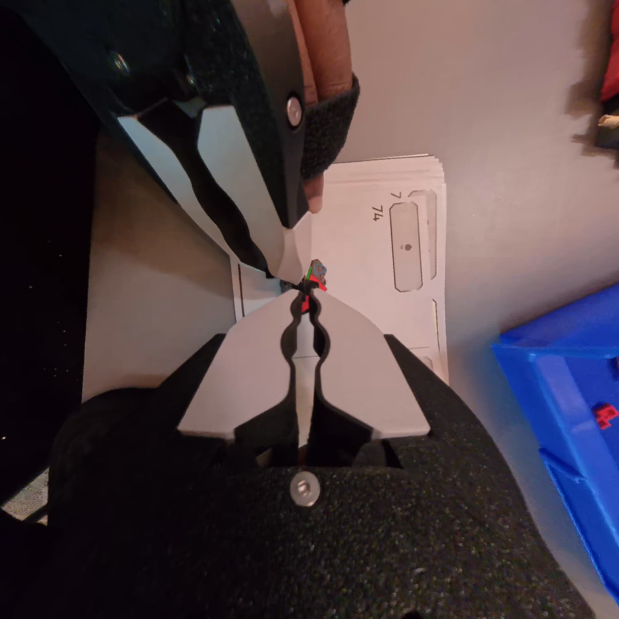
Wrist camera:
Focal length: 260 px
Is it the surface at (86,301) or the surface at (580,344) that's farther from the camera?
=> the surface at (86,301)
Tell me the distance from the viewpoint to the surface at (460,108). I need it in inches.
=> 6.3 inches
Measured from the camera, is the surface at (263,164) farther than the surface at (545,81)? Yes or no?
=> no
Please tell me the depth of the surface at (514,37) as seen from the camera. I need it in inches.
=> 6.1 inches
What depth would a depth sensor at the camera report for the surface at (378,260)? I need it in inches.
=> 6.5 inches
What's the spatial distance between the surface at (580,344) and the surface at (545,81)? I need it in inches.
=> 6.4 inches
Between the surface at (514,37) and the surface at (378,260), how far is it? I need it in inches.
=> 6.0 inches
